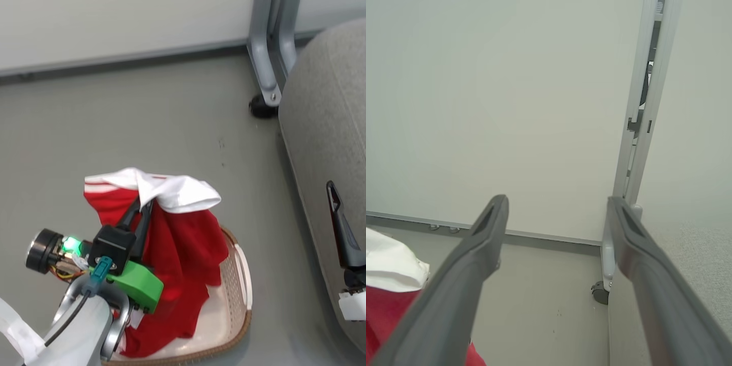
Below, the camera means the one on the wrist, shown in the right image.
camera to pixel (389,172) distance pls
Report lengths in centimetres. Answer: 87.3 centimetres.
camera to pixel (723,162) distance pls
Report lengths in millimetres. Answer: 697 millimetres.
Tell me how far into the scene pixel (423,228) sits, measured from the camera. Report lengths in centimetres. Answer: 100.5 centimetres.
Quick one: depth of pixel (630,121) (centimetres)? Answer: 69.9 centimetres.
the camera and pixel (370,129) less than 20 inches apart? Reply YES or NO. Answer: NO.
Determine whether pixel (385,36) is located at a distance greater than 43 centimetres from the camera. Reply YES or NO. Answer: YES.
